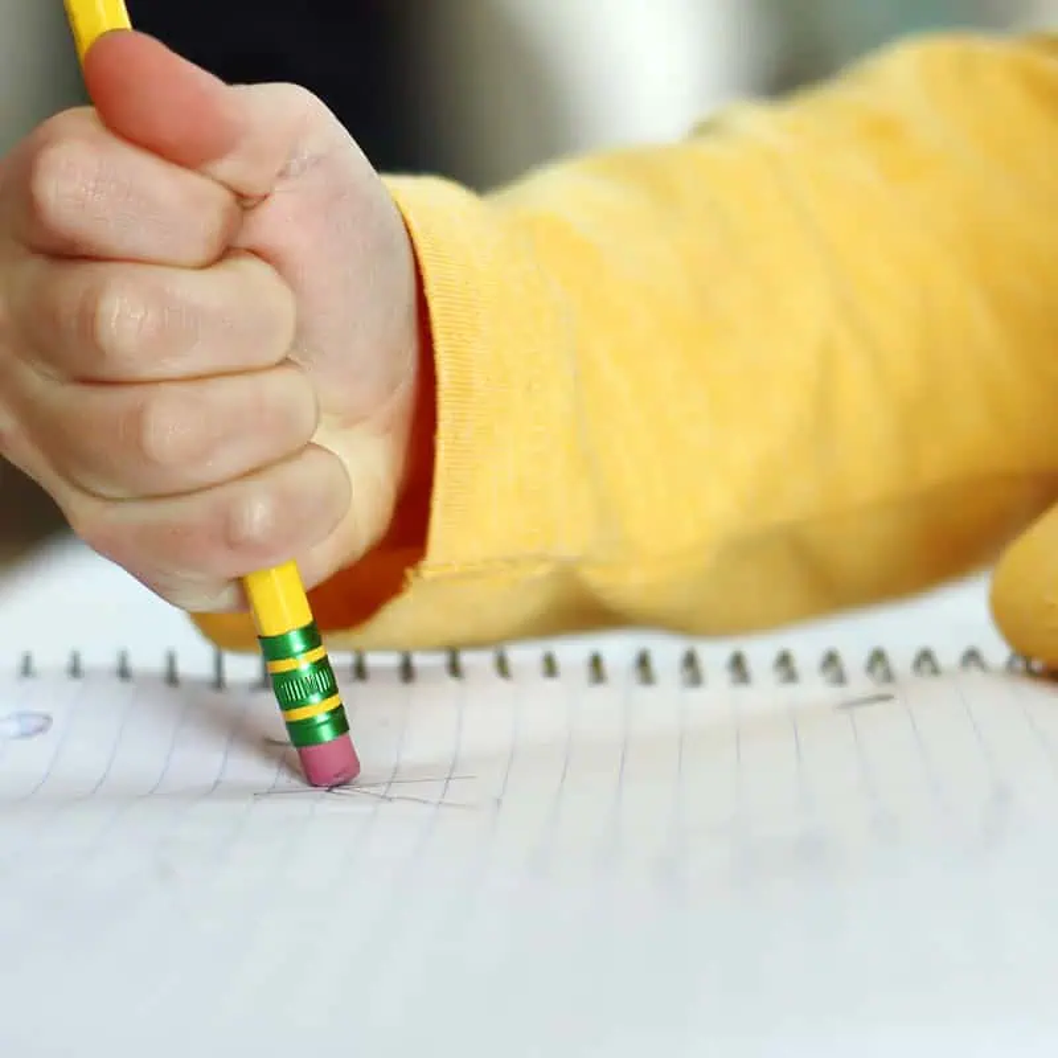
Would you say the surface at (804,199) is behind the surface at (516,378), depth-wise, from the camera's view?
Yes.

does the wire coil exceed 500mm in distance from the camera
No.

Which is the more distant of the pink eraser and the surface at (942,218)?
surface at (942,218)

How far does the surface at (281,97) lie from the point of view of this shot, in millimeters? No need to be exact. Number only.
252

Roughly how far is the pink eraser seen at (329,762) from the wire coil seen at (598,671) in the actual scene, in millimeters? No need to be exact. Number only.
50

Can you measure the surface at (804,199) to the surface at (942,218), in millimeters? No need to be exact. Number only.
24

